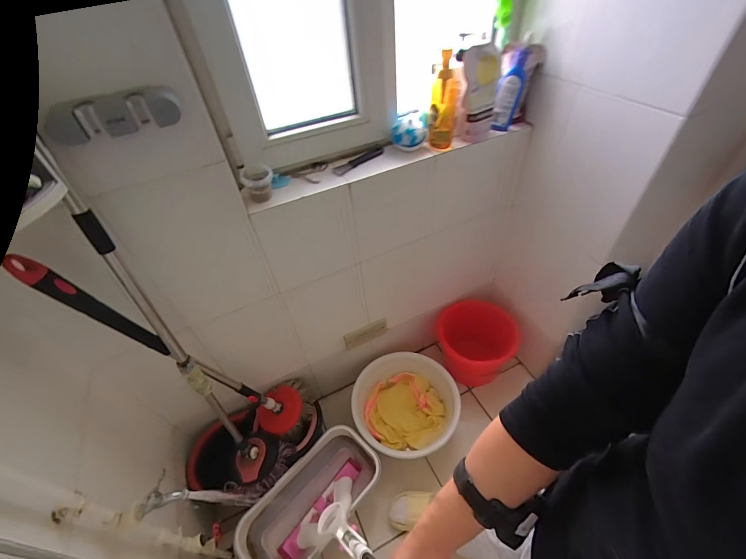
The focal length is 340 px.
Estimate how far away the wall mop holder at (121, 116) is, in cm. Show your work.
Edges: (43, 129), (179, 102)
True size ≈ 21.7 cm
Apparent size = √((179 − 43)² + (129 − 102)²) = 139 px
Depth = focal length × true size / apparent size = 340 × 21.7 / 139 = 53.1 cm
